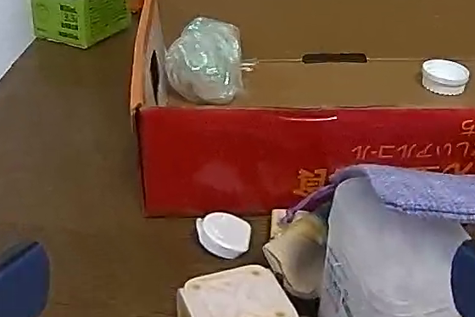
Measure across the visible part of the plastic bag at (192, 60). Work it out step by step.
Real size ≈ 5.6 cm
Endpoints: (165, 60), (241, 60)
Size in the image = 241 − 165 = 76 px
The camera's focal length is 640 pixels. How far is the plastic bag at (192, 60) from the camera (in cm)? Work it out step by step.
Distance = focal length × real size ÷ size in the image = 640 × 5.6 ÷ 76 = 47.2 cm
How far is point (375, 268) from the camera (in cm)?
21.4
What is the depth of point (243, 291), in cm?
25.9
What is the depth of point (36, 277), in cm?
12.6
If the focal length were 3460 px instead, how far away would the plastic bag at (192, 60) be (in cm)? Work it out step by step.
Distance = focal length × real size ÷ size in the image = 3460 × 5.6 ÷ 76 = 254.9 cm
